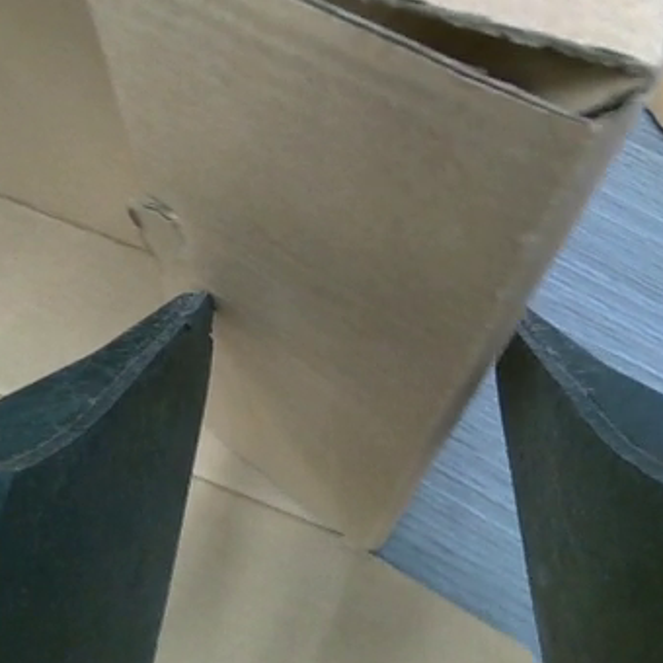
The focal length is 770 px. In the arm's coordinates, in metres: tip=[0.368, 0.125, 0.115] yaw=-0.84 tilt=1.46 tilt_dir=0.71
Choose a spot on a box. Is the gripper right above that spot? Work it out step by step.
Box: at (303, 41)
Going straight down, the gripper lands at: (349, 317)
Error right in the image ≈ -0.016 m
Error up in the image ≈ -0.006 m (as if seen from straight overhead; perspective puts the point's pixel above the landing spot)
Image right, in the arm's axes = (cos(yaw), sin(yaw)) = (cos(-0.84), sin(-0.84)) = (0.667, -0.745)
Image up, in the arm's axes = (-sin(yaw), cos(yaw)) = (0.745, 0.667)
Move = error right * image right + error up * image up = -0.016 * (0.667, -0.745) + (-0.006) * (0.745, 0.667) = (-0.015, 0.008) m
New position = tip + move = (0.368, 0.125) + (-0.015, 0.008) = (0.353, 0.133) m
Distance to move = sqrt((-0.015)^2 + 0.008^2) = 0.017 m
Lined up (within 0.02 m)? 0.017 < 0.02, so yes
